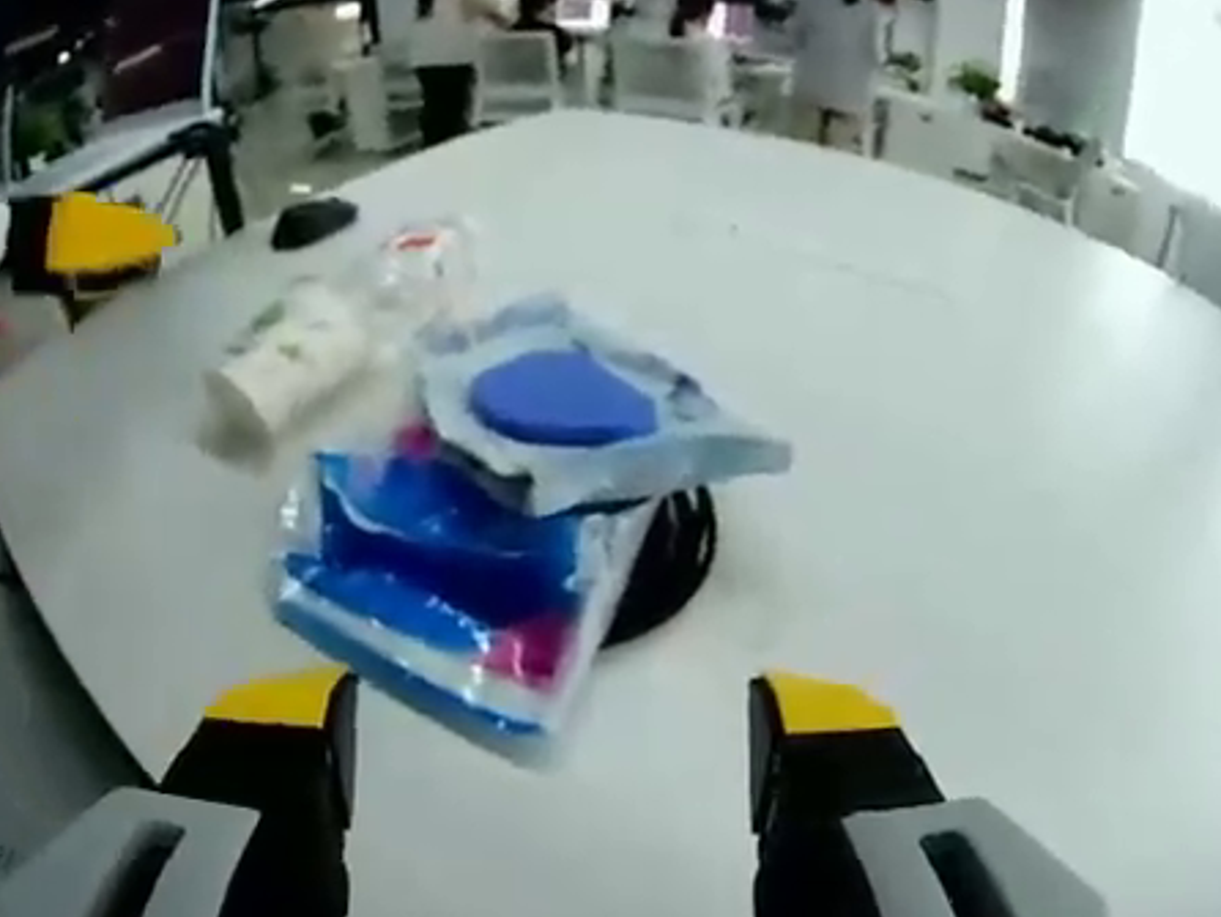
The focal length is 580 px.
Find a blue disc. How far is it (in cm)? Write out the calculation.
Position in the image: (551, 398)
Endpoints: (469, 396), (644, 396)
Size in the image = 644 - 469 = 175 px
Actual size: about 8.0 cm
Distance from the camera = focal length * actual size / size in the image = 580 * 8.0 / 175 = 26.5 cm
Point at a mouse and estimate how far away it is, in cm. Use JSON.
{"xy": [313, 220], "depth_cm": 53.1}
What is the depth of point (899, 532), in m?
0.23
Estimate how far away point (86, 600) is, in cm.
20.3
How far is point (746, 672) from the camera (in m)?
0.19
